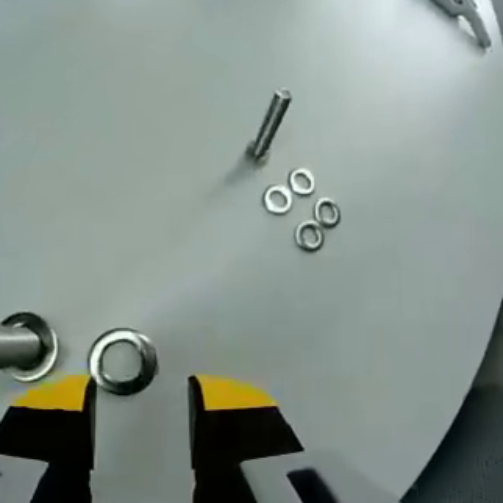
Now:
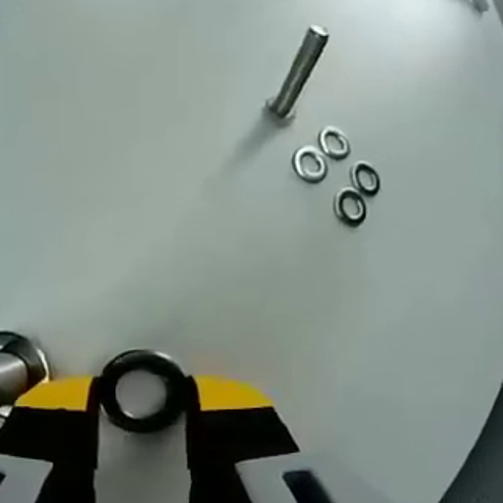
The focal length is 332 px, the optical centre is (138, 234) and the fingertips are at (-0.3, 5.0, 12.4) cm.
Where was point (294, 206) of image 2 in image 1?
[261, 234]
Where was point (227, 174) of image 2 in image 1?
[209, 202]
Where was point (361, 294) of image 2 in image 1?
[315, 309]
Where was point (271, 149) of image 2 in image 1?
[246, 184]
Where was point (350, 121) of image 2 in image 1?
[322, 163]
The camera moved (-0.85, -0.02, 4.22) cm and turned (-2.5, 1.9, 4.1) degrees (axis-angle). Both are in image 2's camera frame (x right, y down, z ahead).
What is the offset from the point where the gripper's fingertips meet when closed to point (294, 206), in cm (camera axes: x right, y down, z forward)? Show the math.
In image 1: (261, 234)
Lens distortion: too large to triangulate
Estimated depth ~ 14.2 cm
Right of the camera ~ 7.2 cm
Down from the camera ~ -1.3 cm
Offset = (right, down, depth) - fingertips = (7.2, -1.3, 14.2) - (-0.3, 5.0, 12.4) = (7.5, -6.3, 1.8) cm
Would closing now pinch that exact spot? no
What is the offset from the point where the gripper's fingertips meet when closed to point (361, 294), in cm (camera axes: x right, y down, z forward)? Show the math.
In image 1: (315, 309)
Lens distortion: too large to triangulate
Estimated depth ~ 12.9 cm
Right of the camera ~ 10.5 cm
Down from the camera ~ 2.8 cm
Offset = (right, down, depth) - fingertips = (10.5, 2.8, 12.9) - (-0.3, 5.0, 12.4) = (10.8, -2.2, 0.5) cm
Would closing now pinch that exact spot? no
